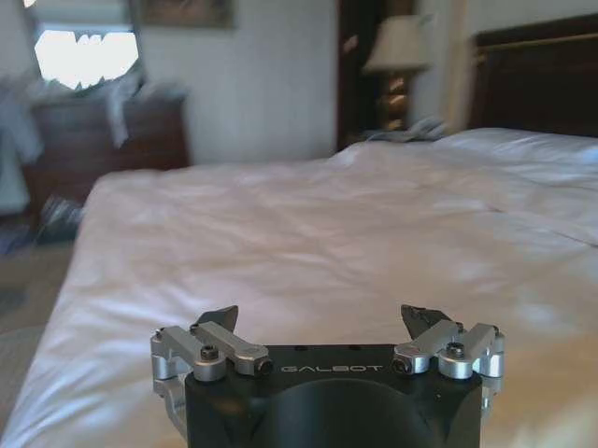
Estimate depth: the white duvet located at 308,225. approx. 92.9 cm
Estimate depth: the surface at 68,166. approx. 259.9 cm
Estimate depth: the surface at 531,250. approx. 76.0 cm
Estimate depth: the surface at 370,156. approx. 166.3 cm
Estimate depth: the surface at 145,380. approx. 44.7 cm
